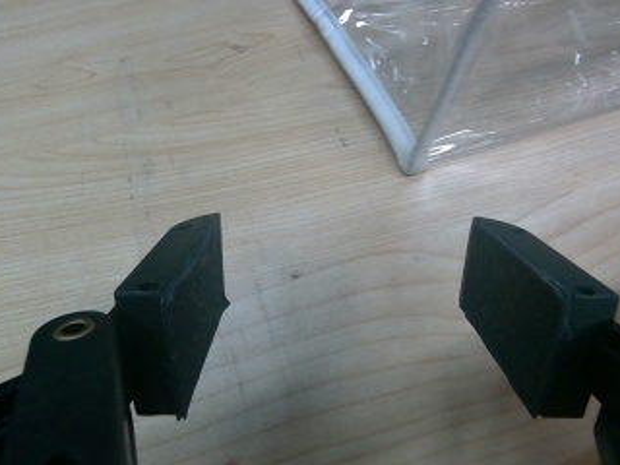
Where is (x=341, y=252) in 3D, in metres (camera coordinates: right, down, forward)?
(0.013, 0.008, 0.168)

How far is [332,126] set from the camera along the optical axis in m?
0.202

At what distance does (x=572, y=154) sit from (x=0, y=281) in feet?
0.817

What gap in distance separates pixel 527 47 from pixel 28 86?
0.887 ft

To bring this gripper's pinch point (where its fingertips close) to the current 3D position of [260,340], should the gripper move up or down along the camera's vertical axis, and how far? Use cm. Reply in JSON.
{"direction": "down", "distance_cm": 3.1}

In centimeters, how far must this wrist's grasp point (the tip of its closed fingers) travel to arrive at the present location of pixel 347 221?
6.3

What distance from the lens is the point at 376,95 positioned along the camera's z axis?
200mm

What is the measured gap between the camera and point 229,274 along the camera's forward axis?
6.49 inches

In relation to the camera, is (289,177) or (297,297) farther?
(289,177)

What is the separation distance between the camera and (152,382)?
75mm

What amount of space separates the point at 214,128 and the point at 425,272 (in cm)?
11.9

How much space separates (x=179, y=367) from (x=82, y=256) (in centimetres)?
11.7

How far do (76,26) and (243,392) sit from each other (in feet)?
0.785

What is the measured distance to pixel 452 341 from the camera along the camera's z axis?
149 millimetres

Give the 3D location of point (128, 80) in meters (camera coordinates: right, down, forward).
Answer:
(-0.097, -0.082, 0.224)

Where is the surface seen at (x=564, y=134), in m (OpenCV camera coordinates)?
(0.118, -0.045, 0.195)

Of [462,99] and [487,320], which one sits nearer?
[487,320]

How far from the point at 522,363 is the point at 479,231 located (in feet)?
0.098

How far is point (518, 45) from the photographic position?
0.227 meters

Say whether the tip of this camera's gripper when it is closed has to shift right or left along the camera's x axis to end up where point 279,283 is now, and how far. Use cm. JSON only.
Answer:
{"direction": "left", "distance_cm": 2.0}

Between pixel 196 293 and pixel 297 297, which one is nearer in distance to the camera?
pixel 196 293

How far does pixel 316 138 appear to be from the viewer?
199mm

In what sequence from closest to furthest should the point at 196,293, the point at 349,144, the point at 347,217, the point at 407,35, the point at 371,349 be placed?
the point at 196,293
the point at 371,349
the point at 347,217
the point at 349,144
the point at 407,35

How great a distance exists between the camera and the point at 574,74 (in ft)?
0.704

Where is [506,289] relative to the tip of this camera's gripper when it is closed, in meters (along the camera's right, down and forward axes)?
(0.032, 0.004, -0.027)

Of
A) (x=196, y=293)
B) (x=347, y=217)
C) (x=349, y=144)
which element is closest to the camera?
(x=196, y=293)

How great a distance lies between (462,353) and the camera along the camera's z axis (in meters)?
0.146
